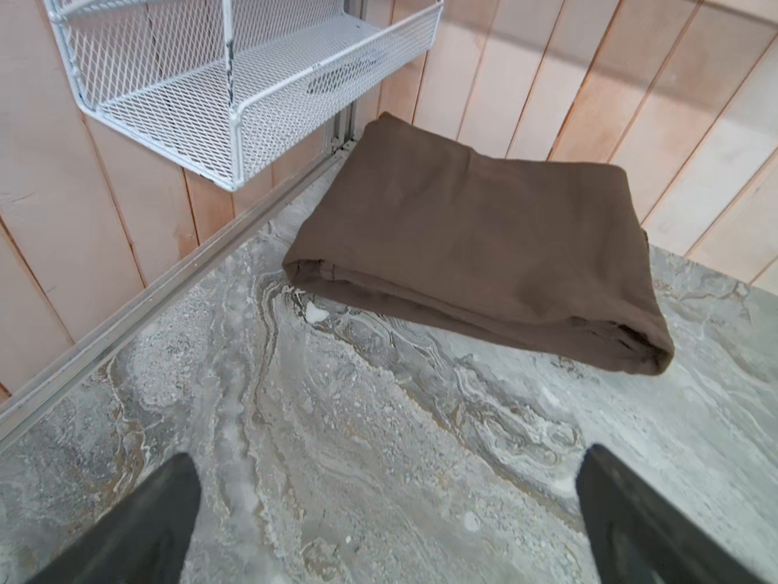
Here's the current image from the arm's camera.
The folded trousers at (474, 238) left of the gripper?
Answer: No.
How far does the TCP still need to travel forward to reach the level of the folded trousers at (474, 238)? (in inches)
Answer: 11.7
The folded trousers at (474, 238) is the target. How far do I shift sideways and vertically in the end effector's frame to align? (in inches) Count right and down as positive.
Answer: (3.7, 3.2)
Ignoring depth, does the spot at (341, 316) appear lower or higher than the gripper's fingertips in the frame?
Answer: Higher.
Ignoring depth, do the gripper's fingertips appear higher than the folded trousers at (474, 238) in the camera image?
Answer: No.
